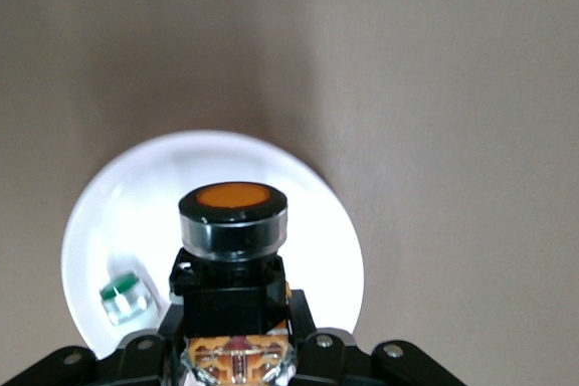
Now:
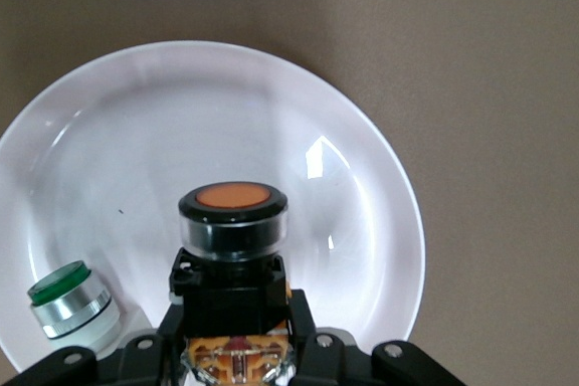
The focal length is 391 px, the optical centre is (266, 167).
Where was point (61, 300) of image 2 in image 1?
[119, 297]
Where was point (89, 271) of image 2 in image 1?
[137, 278]
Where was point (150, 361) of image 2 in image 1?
on the gripper
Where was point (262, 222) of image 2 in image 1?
moved
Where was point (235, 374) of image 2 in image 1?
moved
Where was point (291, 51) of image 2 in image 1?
[279, 134]
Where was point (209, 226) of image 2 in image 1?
moved
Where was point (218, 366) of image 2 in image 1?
moved
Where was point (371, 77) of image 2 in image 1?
[334, 153]
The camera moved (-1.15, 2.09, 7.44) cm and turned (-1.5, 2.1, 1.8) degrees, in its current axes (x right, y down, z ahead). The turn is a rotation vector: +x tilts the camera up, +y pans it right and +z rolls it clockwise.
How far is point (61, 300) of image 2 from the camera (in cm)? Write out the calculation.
Same point in image 1: (119, 297)
Lens distortion: small
Without the rotation = (119, 297) rotated by (1.5, -2.1, -1.8) degrees = (108, 292)
Disparity in x = 108 - 61 = 47 px
Pixels from centre = 108 - 266 = -158 px
Depth = (focal length * move right - pixels from centre * move ahead) / disparity = (391 * (-1.15) - (-158) * 7.44) / 47 = (-449.65 - (-1175.52)) / 47 = 725.87 / 47 = 15.4 cm
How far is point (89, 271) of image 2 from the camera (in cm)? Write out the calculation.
Same point in image 1: (137, 278)
Lens distortion: small
Without the rotation = (137, 278) rotated by (1.5, -2.1, -1.8) degrees = (125, 273)
Disparity in x = 125 - 89 = 36 px
Pixels from centre = 125 - 266 = -141 px
Depth = (focal length * move right - pixels from centre * move ahead) / disparity = (391 * (-1.15) - (-141) * 7.44) / 36 = (-449.65 - (-1049.04)) / 36 = 599.39 / 36 = 16.6 cm
